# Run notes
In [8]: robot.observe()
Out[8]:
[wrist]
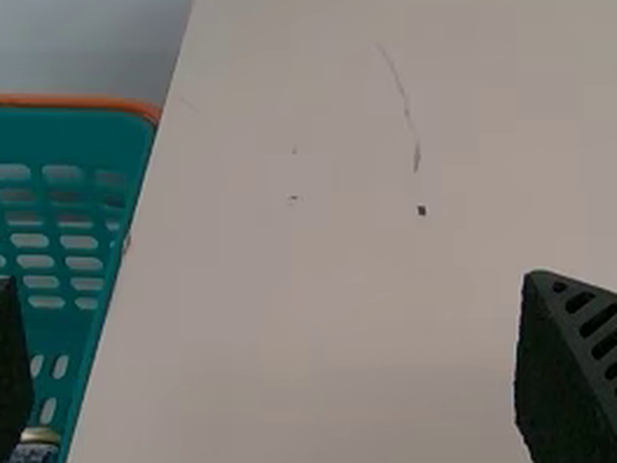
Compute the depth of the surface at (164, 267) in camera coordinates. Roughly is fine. 389mm.
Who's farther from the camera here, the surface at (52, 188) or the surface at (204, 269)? The surface at (52, 188).
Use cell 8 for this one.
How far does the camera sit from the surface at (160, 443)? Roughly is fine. 328mm.
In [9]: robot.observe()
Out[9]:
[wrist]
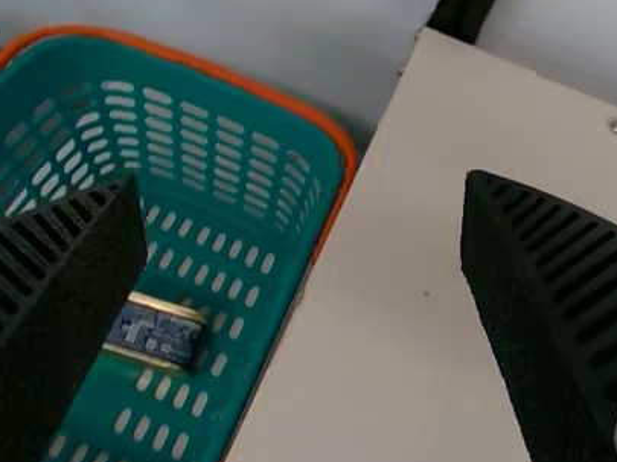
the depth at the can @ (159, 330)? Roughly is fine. 512mm.
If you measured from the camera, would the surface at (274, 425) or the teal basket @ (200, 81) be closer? The surface at (274, 425).
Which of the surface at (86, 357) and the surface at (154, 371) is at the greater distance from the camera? The surface at (154, 371).
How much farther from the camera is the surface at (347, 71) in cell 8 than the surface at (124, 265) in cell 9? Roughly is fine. 356mm.
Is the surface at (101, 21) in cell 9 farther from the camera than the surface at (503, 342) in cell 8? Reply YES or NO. YES.
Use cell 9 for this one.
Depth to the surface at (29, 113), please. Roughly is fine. 466mm.
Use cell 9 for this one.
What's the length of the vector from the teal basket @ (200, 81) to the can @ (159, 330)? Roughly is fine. 209mm.
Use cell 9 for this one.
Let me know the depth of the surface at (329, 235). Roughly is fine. 377mm.
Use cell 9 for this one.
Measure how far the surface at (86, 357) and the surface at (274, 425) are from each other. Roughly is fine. 228mm.
